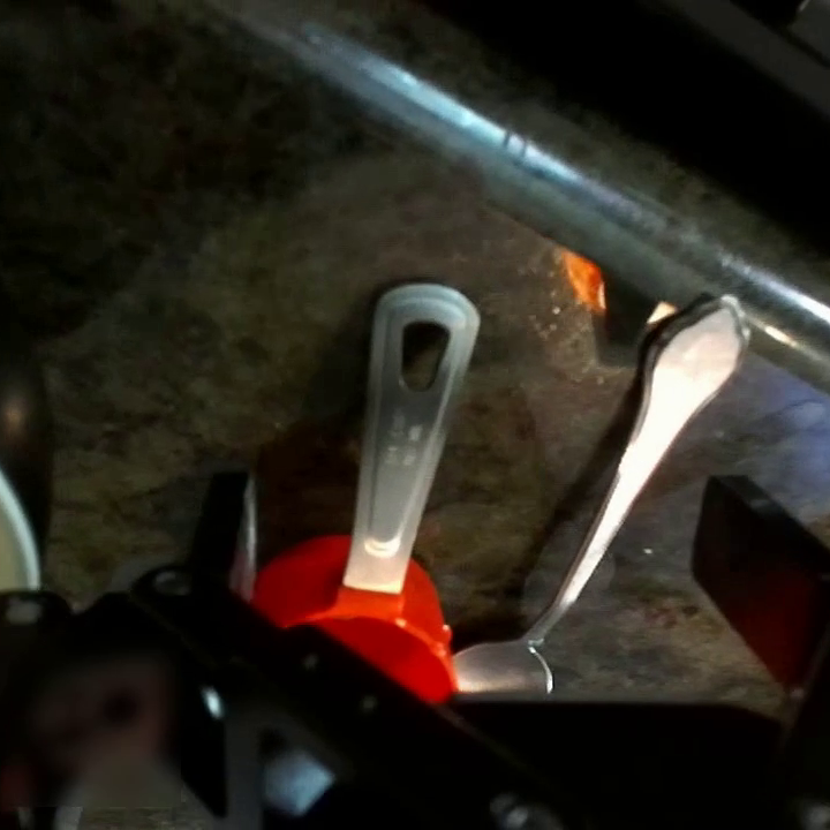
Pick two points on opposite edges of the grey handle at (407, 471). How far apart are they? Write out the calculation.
Physical size ≈ 6.6 cm
Edges: (392, 592), (431, 285)
Apparent size = √((431 − 392)² + (592 − 285)²) = 309 px
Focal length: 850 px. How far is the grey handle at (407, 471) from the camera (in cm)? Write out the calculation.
Distance from the camera = focal length × physical size / apparent size = 850 × 6.6 / 309 = 18.2 cm
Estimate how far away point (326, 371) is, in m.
0.179
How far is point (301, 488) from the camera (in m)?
0.203
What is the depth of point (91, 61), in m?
0.137
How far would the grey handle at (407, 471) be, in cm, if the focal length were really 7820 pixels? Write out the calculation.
Distance from the camera = focal length × physical size / apparent size = 7820 × 6.6 / 309 = 167.0 cm
